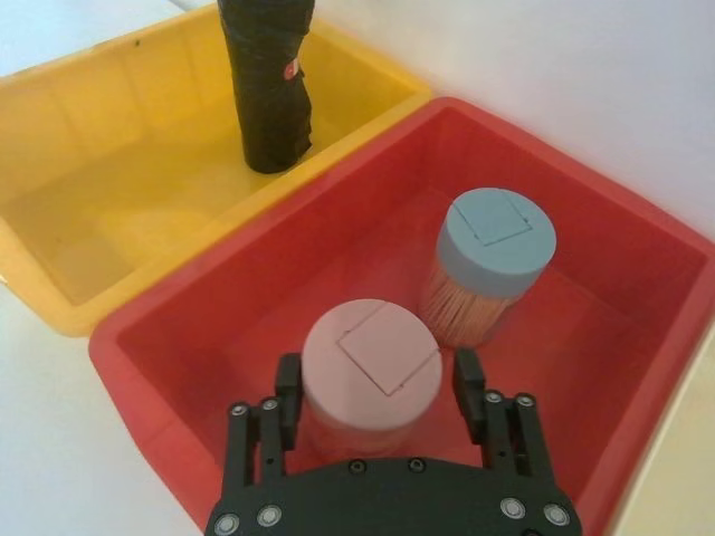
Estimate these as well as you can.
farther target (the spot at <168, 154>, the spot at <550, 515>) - the spot at <168, 154>
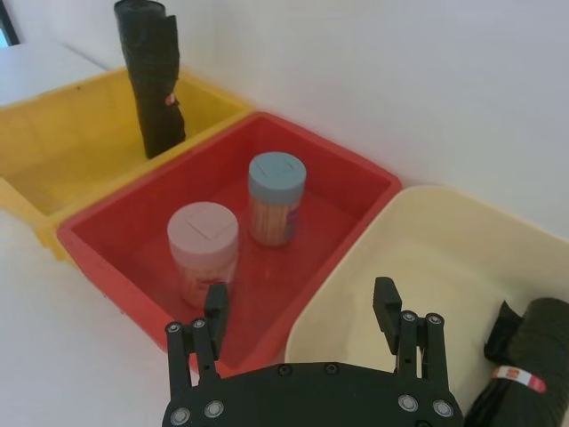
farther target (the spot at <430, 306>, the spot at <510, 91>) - the spot at <430, 306>
